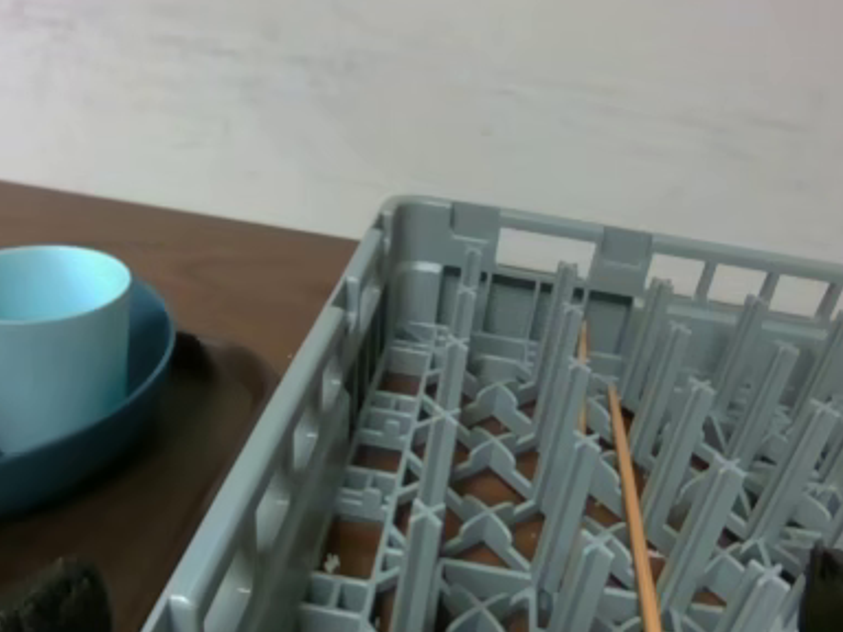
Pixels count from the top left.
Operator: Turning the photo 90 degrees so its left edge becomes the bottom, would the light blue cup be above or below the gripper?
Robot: below
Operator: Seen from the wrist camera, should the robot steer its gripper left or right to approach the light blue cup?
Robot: left
